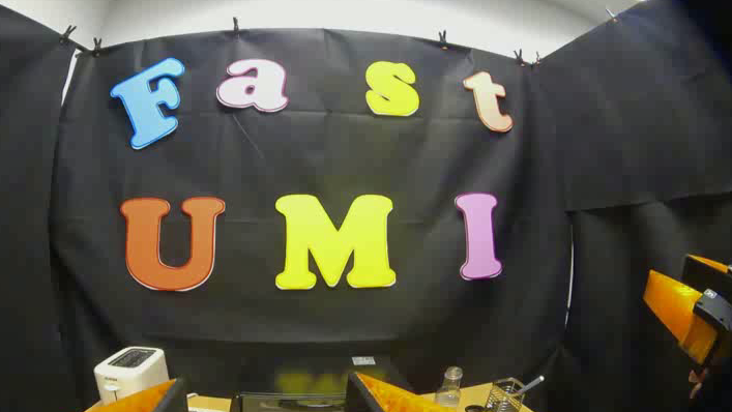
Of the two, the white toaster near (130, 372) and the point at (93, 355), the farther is the point at (93, 355).
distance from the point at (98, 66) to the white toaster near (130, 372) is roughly 43.7 in
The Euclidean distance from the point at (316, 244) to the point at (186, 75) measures 28.9 in.
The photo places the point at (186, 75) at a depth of 34.3 in.
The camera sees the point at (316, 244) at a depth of 34.5 in.
